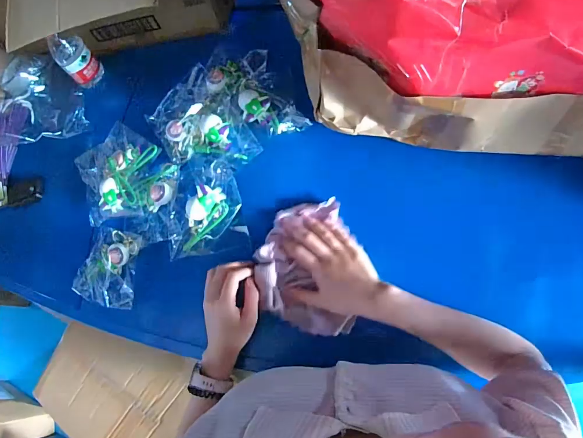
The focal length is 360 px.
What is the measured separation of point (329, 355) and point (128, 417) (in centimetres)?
63.0

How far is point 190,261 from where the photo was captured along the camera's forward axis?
0.497 metres

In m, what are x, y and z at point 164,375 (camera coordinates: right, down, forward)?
(-0.318, 0.391, 0.790)

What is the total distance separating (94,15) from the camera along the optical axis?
1.215 feet

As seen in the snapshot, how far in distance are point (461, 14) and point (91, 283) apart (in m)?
0.580

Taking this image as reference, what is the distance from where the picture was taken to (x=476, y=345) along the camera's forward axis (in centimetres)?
36.4

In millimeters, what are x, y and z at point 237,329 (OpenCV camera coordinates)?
(-66, 134, 418)

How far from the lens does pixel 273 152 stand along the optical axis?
50.3cm

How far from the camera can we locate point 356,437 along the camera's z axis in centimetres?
22.1

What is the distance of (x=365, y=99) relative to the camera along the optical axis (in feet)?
1.367

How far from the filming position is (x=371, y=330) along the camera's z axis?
1.434 ft

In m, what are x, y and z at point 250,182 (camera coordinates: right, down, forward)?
(-0.058, -0.051, 0.501)

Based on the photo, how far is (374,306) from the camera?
40.6 cm

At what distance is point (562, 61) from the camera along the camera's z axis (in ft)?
0.848
